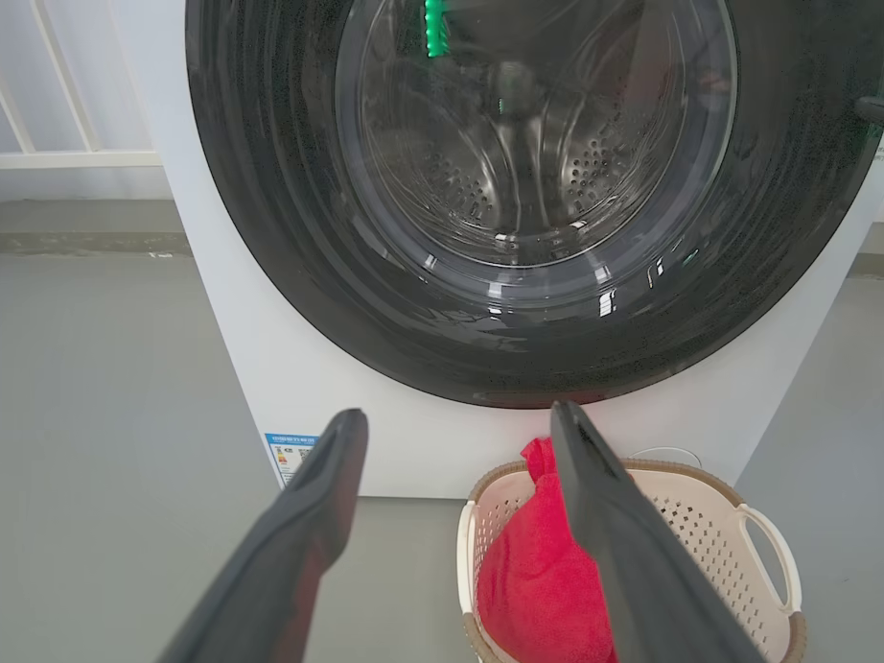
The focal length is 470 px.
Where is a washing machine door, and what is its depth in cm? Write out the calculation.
Position in the image: (263, 192)
Edge pixels: (224, 204), (851, 204)
Span in pixels = 851 - 224 = 627 px
Actual span ≈ 43.4 cm
Depth = focal length * actual span / span in pixels = 470 * 43.4 / 627 = 32.5 cm
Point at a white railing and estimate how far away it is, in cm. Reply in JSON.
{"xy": [4, 159], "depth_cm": 105.6}
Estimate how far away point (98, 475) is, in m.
0.602
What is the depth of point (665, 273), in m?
0.375
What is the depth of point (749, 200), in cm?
32.6
